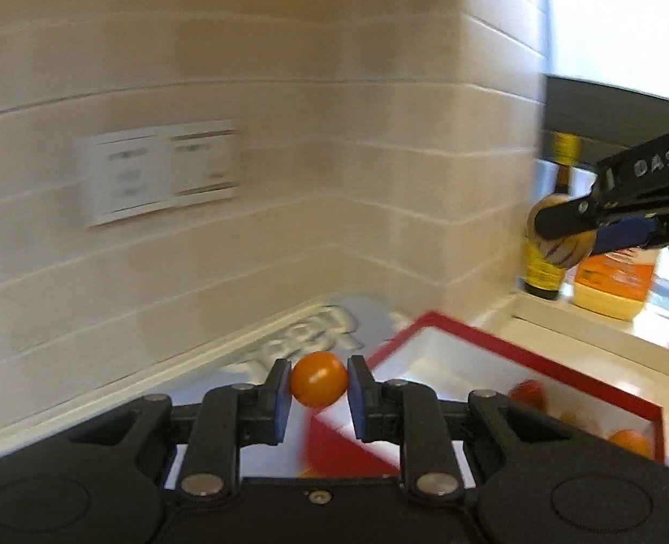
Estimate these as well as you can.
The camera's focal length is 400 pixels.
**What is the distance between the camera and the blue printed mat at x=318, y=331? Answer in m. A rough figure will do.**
0.50 metres

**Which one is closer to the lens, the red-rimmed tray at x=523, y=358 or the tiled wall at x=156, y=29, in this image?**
the tiled wall

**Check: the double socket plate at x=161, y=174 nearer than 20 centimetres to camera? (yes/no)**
no

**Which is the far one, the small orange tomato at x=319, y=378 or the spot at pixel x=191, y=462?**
the small orange tomato at x=319, y=378

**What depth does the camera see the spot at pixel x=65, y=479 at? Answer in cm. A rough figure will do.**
5 centimetres

